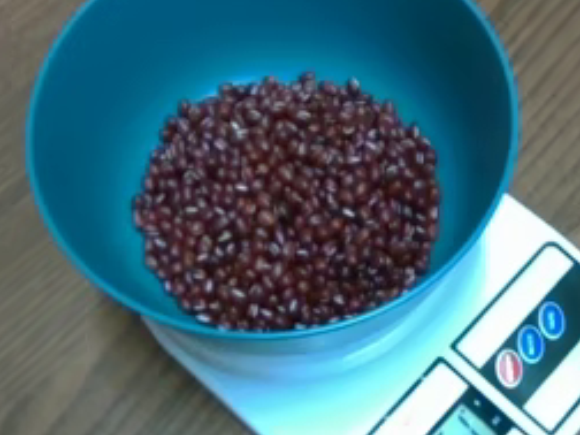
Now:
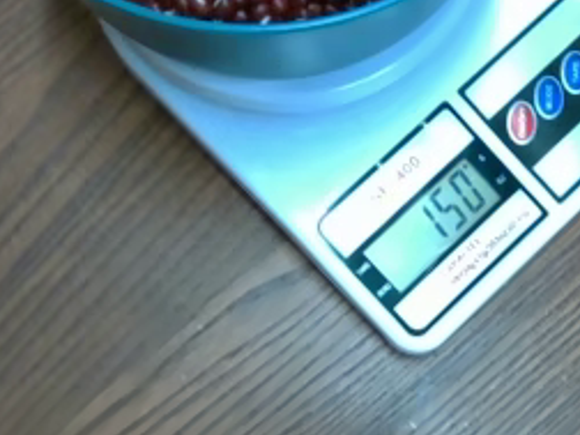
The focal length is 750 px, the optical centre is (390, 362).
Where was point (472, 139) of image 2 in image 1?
[467, 387]
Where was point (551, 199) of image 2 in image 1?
[543, 433]
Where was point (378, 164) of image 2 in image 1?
[385, 417]
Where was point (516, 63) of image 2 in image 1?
[499, 318]
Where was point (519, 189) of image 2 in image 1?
[513, 427]
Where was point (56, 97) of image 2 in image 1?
[100, 373]
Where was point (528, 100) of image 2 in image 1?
[512, 348]
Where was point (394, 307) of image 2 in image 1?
out of view
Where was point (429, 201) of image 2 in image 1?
out of view
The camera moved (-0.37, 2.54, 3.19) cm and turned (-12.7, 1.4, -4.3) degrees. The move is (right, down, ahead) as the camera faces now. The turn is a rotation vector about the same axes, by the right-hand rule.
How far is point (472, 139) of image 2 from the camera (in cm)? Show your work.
In image 1: (467, 387)
Lens distortion: small
Corrected for the turn = (467, 387) rotated by (12.7, -1.4, 4.3) degrees = (454, 224)
Shift in y = 224 - 139 = 85 px
Pixels from centre = 224 - 362 = -138 px
Depth = (focal length * move down - pixels from centre * move ahead) / shift = (750 * 2.54 - (-138) * 3.19) / 85 = (1905 - (-440.22)) / 85 = 2345.22 / 85 = 27.6 cm
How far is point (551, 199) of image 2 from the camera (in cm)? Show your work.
In image 1: (543, 433)
Lens distortion: small
Corrected for the turn = (543, 433) rotated by (12.7, -1.4, 4.3) degrees = (525, 277)
Shift in y = 277 - 199 = 78 px
Pixels from centre = 277 - 362 = -85 px
Depth = (focal length * move down - pixels from centre * move ahead) / shift = (750 * 2.54 - (-85) * 3.19) / 78 = (1905 - (-271.15)) / 78 = 2176.15 / 78 = 27.9 cm
